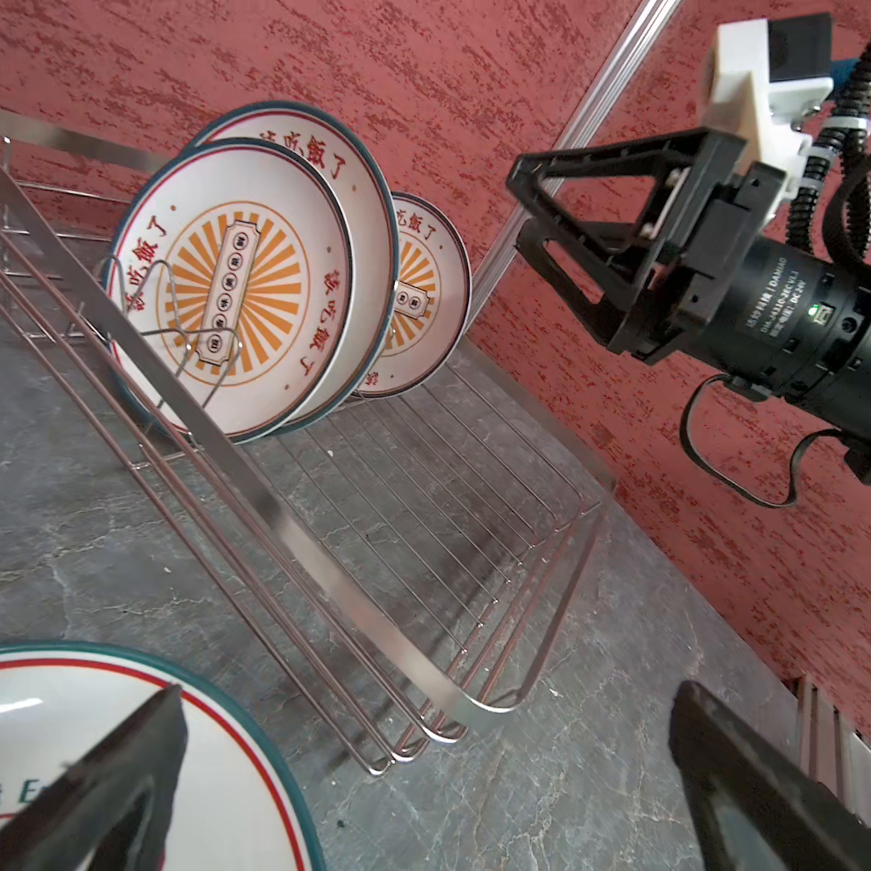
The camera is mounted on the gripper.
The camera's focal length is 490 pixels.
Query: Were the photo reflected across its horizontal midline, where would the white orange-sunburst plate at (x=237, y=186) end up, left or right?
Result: Left
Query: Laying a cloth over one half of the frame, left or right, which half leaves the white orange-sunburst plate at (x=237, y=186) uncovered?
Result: Right
